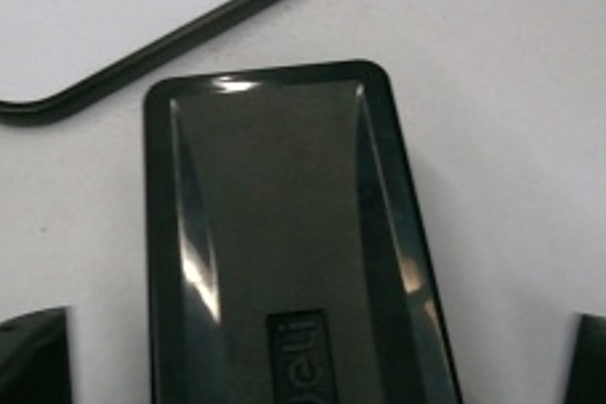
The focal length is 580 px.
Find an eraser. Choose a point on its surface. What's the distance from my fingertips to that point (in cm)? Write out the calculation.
Where the fingertips would meet: at (302, 325), depth: about 11.2 cm
Eraser: at (293, 344), depth: about 9.5 cm
Forward = object depth - fingertip depth = 9.5 - 11.2 = -1.7 cm
Right of the fingertips: about -0.3 cm
Down from the fingertips: about 0.2 cm
Distance = sqrt(forward^2 + right^2 + down^2) = sqrt((-1.7)^2 + (-0.3)^2 + 0.2^2) = 1.7 cm
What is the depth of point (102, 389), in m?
0.119
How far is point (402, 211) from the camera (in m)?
0.103
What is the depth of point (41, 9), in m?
0.152
